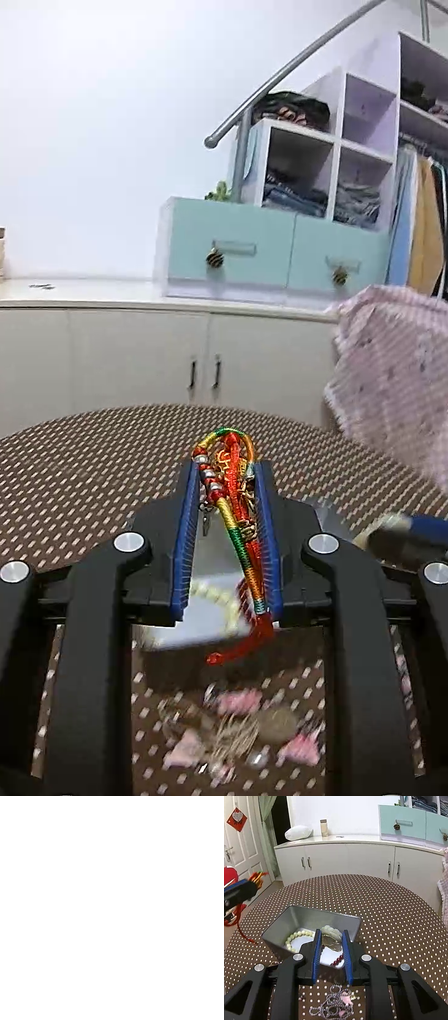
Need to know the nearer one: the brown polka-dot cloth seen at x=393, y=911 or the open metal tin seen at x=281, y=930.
The open metal tin.
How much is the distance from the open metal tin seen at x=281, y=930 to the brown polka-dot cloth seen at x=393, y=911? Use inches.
10.2 inches.
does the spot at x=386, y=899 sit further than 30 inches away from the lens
No.
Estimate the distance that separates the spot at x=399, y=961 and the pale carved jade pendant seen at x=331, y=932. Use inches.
6.2 inches.
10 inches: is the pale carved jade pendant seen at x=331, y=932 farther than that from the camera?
No.
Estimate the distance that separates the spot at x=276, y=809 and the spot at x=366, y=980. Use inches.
103.7 inches.
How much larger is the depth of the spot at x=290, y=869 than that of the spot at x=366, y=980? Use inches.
44.8 inches.
